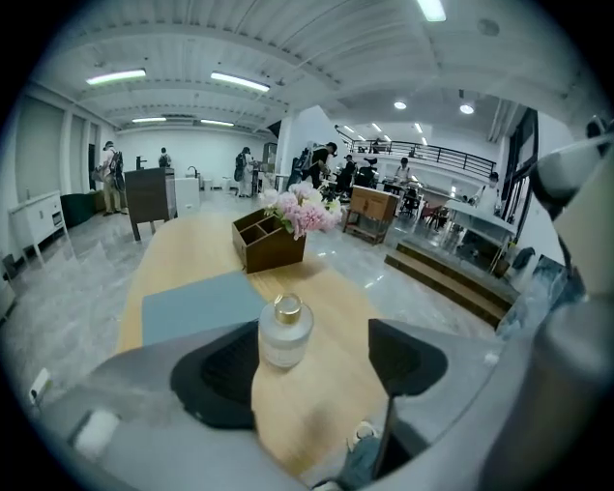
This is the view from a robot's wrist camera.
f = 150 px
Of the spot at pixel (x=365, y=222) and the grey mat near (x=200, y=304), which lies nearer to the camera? That's the grey mat near (x=200, y=304).
